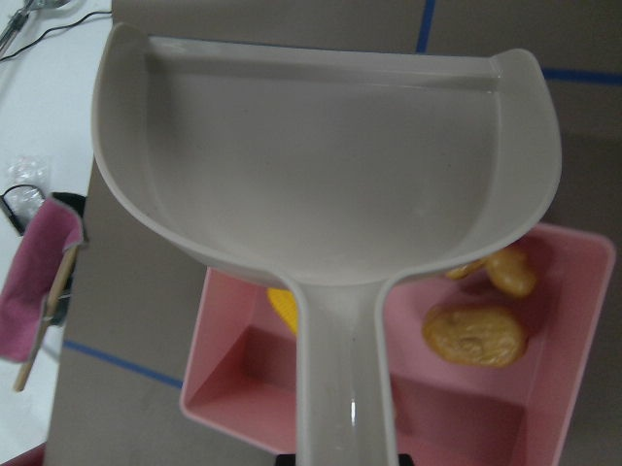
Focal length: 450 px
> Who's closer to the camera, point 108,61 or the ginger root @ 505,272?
Should be point 108,61.
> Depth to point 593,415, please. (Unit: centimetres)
Point 593,415 sits about 40.9 centimetres away.
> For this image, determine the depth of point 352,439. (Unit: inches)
About 5.1 inches from the camera.
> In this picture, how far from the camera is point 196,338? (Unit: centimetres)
The depth is 43.1 centimetres.
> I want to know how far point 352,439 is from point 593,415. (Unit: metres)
That's roughly 0.387 metres.
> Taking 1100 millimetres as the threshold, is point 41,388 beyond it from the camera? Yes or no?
no
